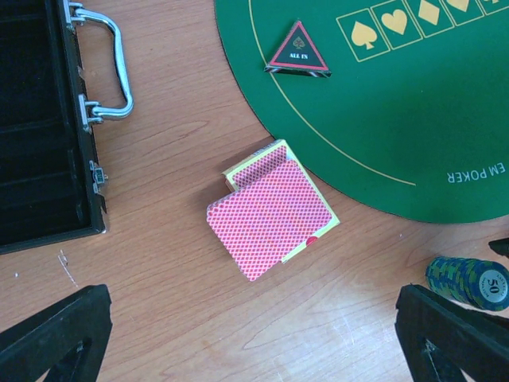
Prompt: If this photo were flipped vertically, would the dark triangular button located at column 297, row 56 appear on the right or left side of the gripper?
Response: Right.

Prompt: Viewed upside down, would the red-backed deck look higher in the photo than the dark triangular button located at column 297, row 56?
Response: Yes.

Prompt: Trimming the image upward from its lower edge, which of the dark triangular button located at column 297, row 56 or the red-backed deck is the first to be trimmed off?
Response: The red-backed deck.

